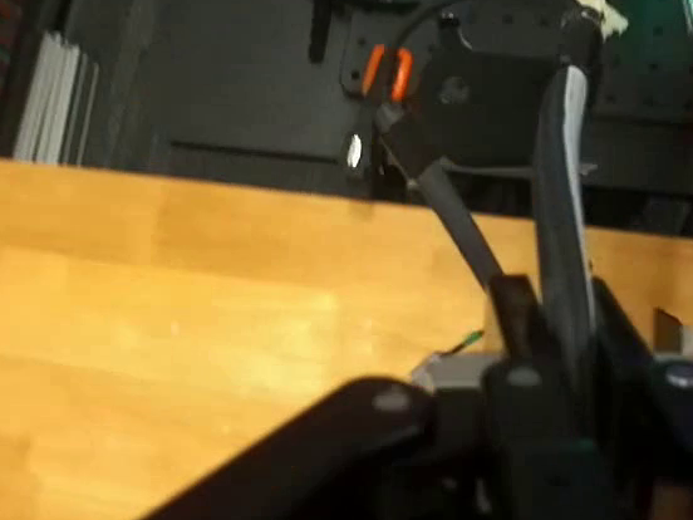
Please tell me the depth of the spot at [106, 508] as seen from the camera.
=> 64.1 centimeters
What's the z-distance of the spot at [49, 54] from the camera?
=> 154.8 centimeters
Can you estimate how far the spot at [39, 285] is from the spot at [49, 54]?
=> 95.3 centimeters
Which is the far one, the spot at [39, 285] or the spot at [667, 224]?
=> the spot at [39, 285]
What's the length of the vector from the spot at [667, 224] to the spot at [106, 508]?
=> 42.8 centimeters
distance the spot at [35, 288] and the spot at [360, 353]
=> 26.0 centimeters
